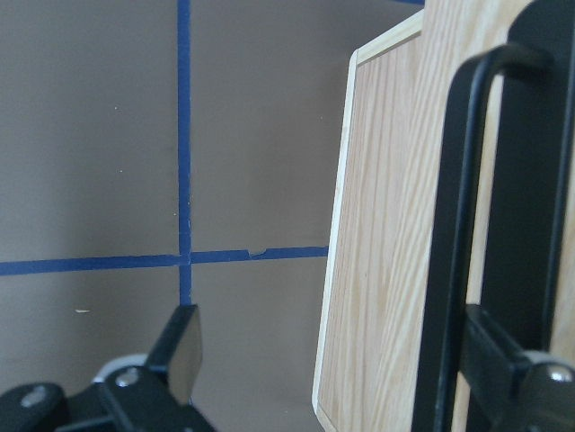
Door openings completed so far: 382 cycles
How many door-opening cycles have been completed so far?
382 cycles
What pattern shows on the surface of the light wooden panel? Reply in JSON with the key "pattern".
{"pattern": "wood grain lines"}
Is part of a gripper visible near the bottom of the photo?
Yes, dark gripper parts are visible along the bottom edge.
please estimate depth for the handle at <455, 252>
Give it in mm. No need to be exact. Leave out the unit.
130
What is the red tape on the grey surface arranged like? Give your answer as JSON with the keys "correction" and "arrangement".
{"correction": "the tape is blue, not red", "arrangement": "straight lines that cross each other"}
